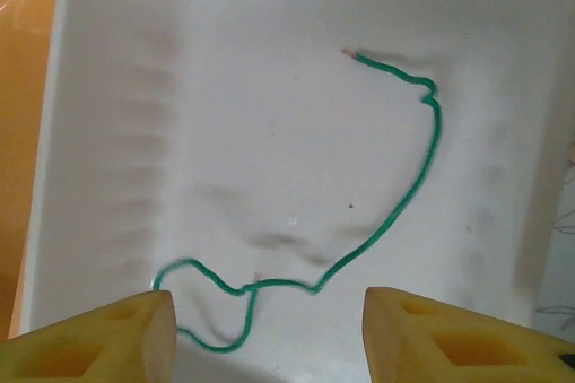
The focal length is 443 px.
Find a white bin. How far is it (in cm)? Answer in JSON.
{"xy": [115, 43], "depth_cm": 17.7}
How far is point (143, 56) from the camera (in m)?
0.190
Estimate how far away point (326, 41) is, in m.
0.181
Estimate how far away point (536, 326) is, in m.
0.154
